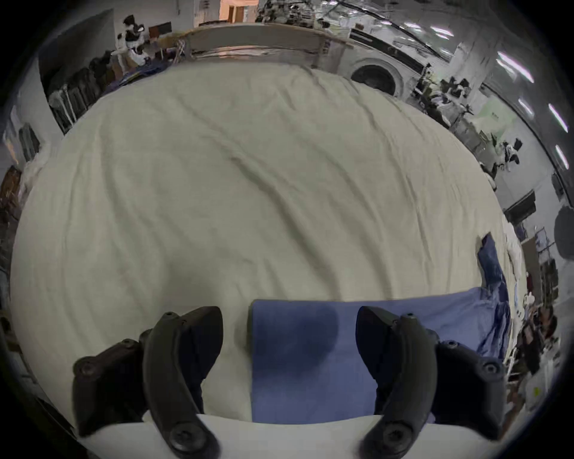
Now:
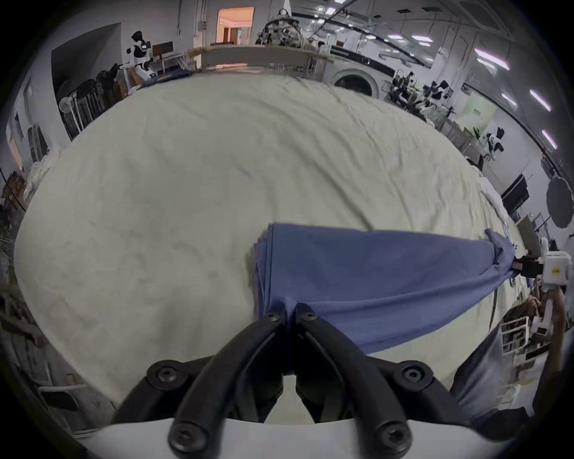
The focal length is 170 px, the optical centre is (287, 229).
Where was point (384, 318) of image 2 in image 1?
out of view
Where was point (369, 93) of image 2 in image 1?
[392, 90]
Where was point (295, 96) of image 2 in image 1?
[301, 120]
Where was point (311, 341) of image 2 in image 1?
on the gripper
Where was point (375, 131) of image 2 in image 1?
[423, 210]
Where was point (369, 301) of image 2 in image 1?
out of view
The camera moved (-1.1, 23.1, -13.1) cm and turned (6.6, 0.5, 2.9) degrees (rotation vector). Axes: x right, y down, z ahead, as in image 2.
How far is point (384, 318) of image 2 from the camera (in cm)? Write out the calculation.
In image 1: out of view, so can't triangulate
Estimated depth ≈ 14.2 cm
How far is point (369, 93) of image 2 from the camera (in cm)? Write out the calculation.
In image 1: (392, 90)
Lens distortion: too large to triangulate
Estimated depth ≈ 105.0 cm
